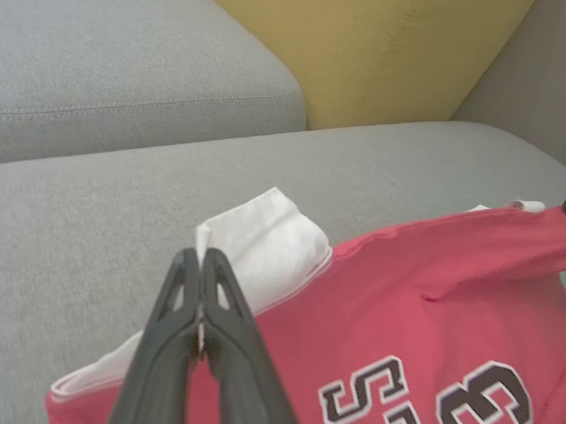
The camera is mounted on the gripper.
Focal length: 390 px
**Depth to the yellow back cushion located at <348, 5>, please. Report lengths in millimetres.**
Roughly 641 millimeters.

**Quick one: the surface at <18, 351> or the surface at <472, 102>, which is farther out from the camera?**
The farther one is the surface at <472, 102>.

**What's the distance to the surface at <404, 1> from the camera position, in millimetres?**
About 590 millimeters from the camera.

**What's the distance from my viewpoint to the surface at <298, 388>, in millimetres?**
About 222 millimeters from the camera.

